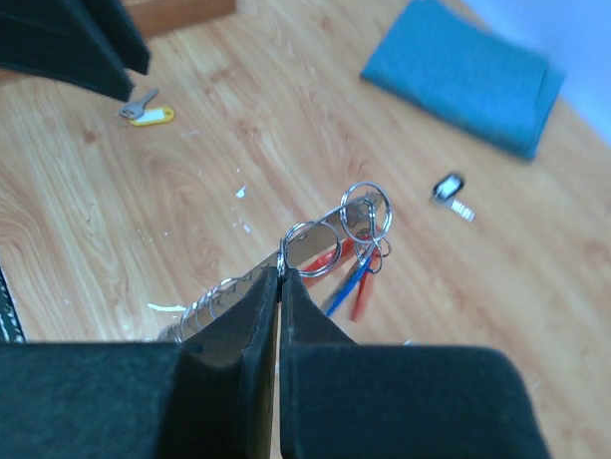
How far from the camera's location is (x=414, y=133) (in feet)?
1.584

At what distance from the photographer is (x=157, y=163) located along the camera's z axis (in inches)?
16.05

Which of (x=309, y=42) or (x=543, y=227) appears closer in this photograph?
(x=543, y=227)

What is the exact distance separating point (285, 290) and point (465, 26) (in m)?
0.599

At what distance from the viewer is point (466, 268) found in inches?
16.28

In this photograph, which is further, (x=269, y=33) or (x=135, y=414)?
(x=269, y=33)

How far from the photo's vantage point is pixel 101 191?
1.259ft

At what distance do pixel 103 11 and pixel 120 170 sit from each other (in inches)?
9.33

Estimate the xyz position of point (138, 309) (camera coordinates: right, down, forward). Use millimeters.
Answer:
(-149, 72, 342)

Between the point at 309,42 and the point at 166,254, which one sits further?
the point at 309,42

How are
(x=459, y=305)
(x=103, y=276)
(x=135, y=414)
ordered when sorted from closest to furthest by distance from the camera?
(x=135, y=414) < (x=103, y=276) < (x=459, y=305)

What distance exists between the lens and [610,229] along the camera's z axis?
18.46 inches

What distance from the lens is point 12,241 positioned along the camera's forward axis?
34.8 cm

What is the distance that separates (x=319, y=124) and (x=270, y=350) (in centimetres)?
41.7

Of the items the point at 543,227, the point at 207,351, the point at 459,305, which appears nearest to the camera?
the point at 207,351

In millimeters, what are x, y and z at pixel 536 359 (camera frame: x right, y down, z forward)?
(227, 128, 383)

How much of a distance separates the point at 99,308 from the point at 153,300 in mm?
47

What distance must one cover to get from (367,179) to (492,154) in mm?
176

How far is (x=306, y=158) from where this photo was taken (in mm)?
441

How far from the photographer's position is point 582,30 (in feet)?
1.726

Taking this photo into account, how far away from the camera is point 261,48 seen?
50.4 cm

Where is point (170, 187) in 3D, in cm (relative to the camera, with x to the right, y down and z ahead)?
(-13.9, -4.4, 39.8)

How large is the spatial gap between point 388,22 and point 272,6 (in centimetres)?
17.1
